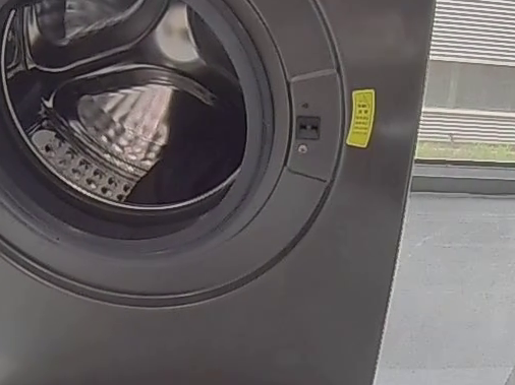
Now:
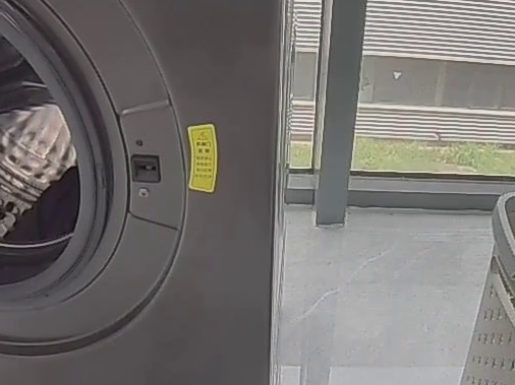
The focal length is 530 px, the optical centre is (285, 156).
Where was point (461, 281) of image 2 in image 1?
[512, 255]
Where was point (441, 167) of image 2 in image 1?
[483, 155]
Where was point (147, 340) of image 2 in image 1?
[282, 286]
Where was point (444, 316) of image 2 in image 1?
[498, 287]
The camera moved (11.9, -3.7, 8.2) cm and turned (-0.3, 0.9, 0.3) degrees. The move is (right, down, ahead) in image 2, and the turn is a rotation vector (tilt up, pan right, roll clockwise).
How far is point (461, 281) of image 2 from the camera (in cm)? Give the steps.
Same point in image 1: (512, 255)
Lens distortion: too large to triangulate
Depth ≈ 99.7 cm
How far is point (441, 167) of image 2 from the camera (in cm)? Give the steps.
Same point in image 1: (483, 155)
Lens distortion: too large to triangulate
Depth ≈ 128.2 cm
